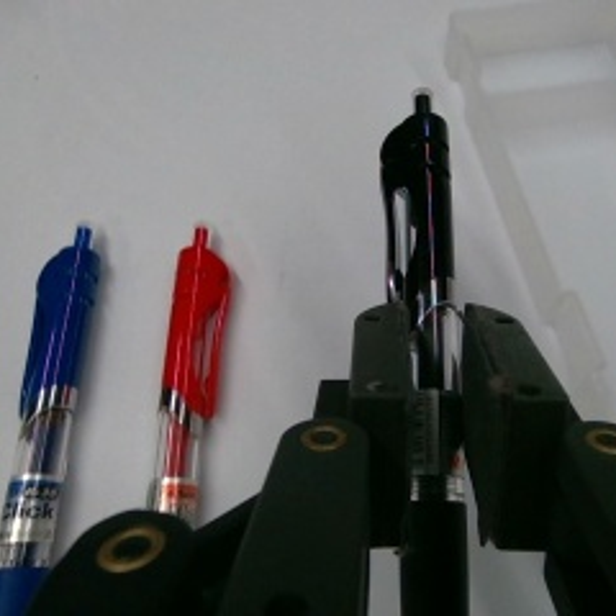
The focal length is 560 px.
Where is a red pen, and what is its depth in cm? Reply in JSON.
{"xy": [201, 288], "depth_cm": 15.9}
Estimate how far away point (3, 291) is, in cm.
16.7
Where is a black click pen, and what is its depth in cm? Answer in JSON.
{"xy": [417, 142], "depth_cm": 11.2}
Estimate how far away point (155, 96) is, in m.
0.203
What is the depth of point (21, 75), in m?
0.206
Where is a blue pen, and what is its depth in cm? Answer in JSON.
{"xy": [65, 283], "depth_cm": 15.8}
